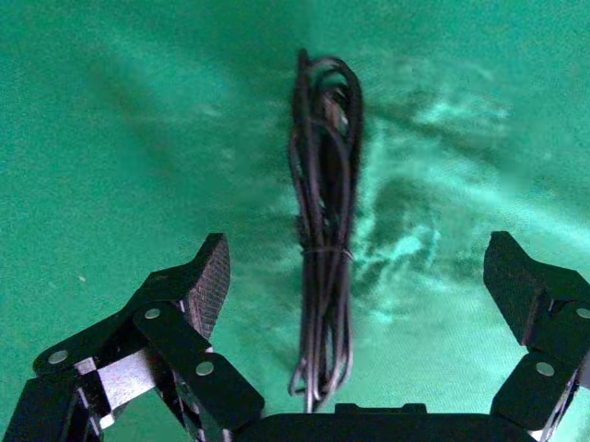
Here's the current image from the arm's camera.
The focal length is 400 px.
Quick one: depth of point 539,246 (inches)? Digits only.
7.0
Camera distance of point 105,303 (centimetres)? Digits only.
18.0
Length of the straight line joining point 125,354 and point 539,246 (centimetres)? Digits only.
17.6
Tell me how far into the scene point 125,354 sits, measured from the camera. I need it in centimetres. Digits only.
9.8
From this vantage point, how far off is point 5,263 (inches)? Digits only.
6.8
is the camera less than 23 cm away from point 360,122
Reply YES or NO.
YES
